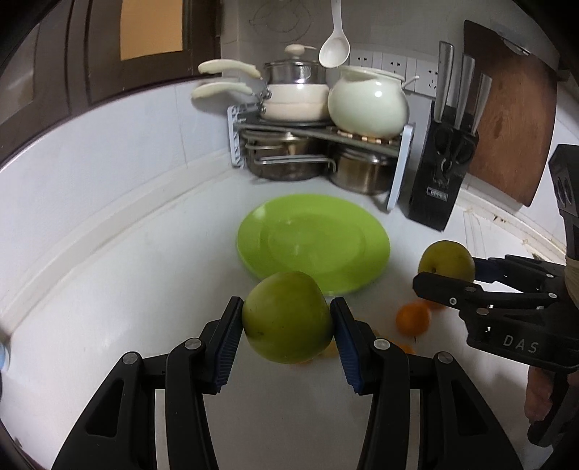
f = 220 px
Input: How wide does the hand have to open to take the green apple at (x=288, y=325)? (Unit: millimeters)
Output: Approx. 42 mm.
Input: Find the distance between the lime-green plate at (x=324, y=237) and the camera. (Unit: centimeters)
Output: Approx. 33.2 cm.
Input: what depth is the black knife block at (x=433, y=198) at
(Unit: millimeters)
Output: Approx. 334 mm.
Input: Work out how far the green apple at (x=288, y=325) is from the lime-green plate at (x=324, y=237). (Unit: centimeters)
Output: Approx. 25.0 cm.
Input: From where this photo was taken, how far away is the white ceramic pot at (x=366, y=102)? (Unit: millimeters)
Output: Approx. 288 mm.
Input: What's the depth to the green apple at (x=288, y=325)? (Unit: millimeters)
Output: Approx. 93 mm.
